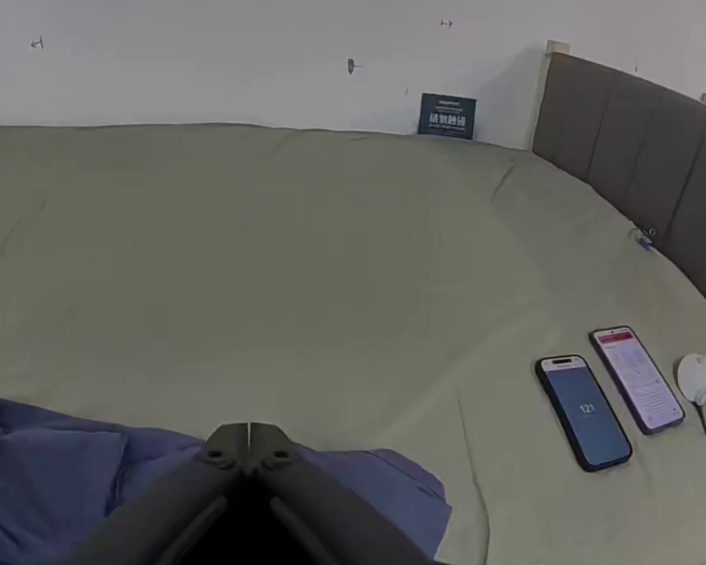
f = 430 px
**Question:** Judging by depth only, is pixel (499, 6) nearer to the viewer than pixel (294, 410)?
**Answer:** No

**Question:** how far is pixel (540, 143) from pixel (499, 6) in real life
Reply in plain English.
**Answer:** Just about 419 millimeters.

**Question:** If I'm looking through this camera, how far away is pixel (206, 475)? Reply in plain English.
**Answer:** The depth is 83 millimeters.

